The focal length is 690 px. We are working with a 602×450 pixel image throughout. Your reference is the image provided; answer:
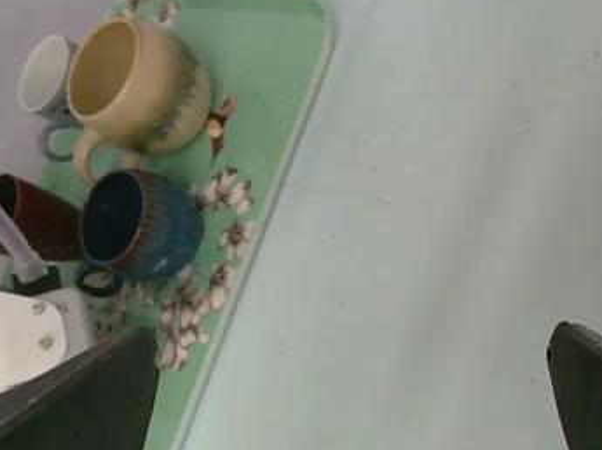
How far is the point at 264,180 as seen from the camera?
1.712 ft

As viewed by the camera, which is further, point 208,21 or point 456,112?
point 208,21

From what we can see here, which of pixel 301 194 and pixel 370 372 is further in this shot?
pixel 301 194

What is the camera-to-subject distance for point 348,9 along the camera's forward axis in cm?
52.3

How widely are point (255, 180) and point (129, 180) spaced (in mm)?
98

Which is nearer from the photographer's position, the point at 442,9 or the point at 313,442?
the point at 313,442

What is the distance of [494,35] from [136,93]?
0.256 meters

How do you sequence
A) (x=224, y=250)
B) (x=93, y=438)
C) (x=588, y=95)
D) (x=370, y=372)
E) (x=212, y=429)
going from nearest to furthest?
(x=93, y=438)
(x=588, y=95)
(x=370, y=372)
(x=212, y=429)
(x=224, y=250)

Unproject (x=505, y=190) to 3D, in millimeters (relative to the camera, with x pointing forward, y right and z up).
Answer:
(399, 121, 20)

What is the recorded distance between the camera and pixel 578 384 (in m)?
0.127

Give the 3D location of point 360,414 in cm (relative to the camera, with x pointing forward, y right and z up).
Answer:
(41.6, 3.7, -11.7)

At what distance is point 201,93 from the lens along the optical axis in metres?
0.550

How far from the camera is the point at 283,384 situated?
0.459 metres

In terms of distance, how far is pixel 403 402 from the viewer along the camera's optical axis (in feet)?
1.314

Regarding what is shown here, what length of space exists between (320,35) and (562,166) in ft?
0.748

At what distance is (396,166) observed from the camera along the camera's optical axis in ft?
1.487

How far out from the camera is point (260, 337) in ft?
1.586

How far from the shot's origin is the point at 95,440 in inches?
4.59

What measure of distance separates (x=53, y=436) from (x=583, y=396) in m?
0.093

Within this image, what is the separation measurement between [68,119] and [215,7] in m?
0.160

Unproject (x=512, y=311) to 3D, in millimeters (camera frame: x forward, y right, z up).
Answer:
(375, 119, -49)

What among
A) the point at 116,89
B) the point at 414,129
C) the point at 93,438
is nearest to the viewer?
the point at 93,438

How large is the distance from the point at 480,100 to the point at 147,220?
0.244 metres
